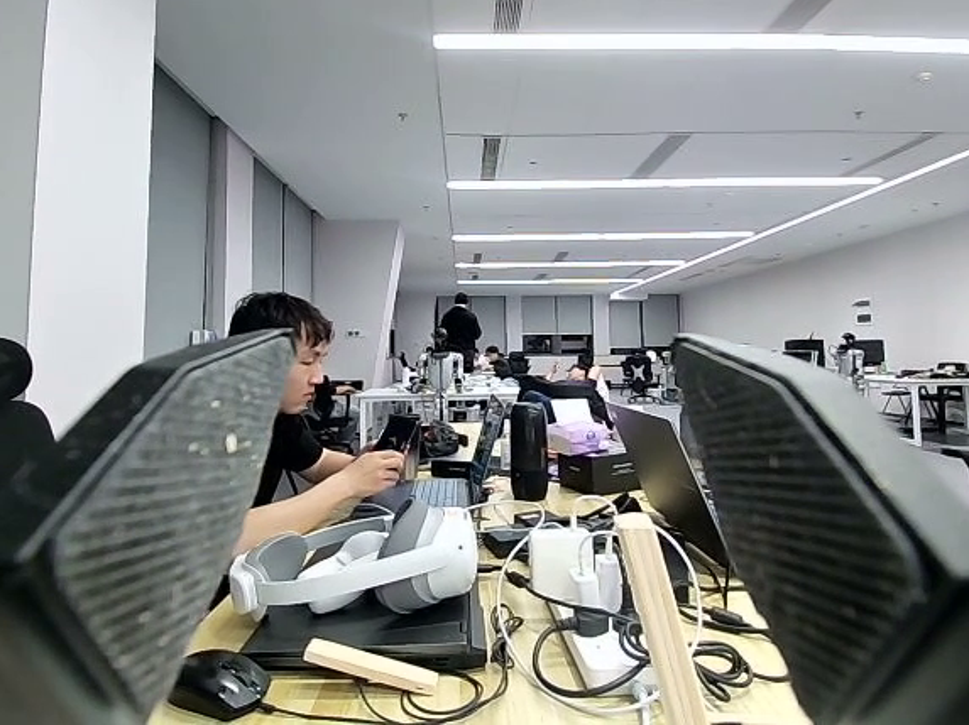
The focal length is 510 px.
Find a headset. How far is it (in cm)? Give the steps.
Position in the image: (413, 556)
Opposite edges: (234, 604), (476, 537)
Size in pixels = √((476 - 234)² + (604 - 537)²) = 251 px
Real size ≈ 29.0 cm
Distance = focal length × real size / size in pixels = 510 × 29.0 / 251 = 58.9 cm
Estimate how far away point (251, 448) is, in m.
0.079
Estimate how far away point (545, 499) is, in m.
1.140
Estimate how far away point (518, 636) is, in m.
0.596
